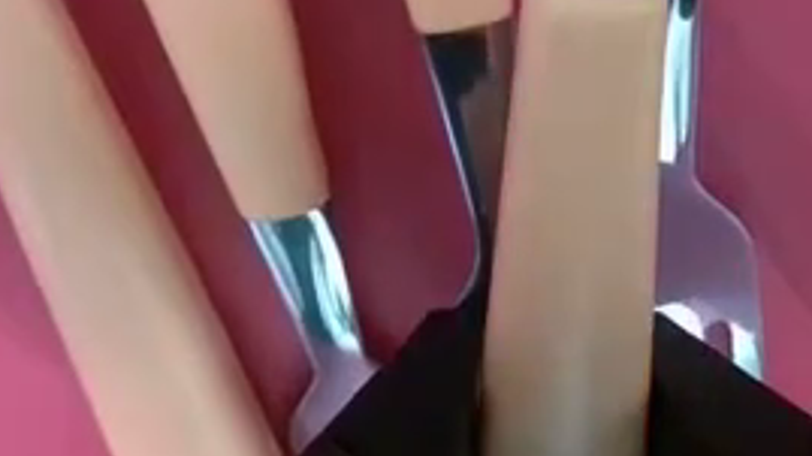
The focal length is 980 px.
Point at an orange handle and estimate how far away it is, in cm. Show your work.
Location: (152, 354)
Edge pixels: (18, 241), (150, 181)
Size in pixels = √((150 − 18)² + (241 − 181)²) = 145 px
True size ≈ 1.5 cm
Distance from the camera = focal length × true size / size in pixels = 980 × 1.5 / 145 = 10.1 cm
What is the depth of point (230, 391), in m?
0.115
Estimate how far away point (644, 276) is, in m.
0.086
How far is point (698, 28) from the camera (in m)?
0.104
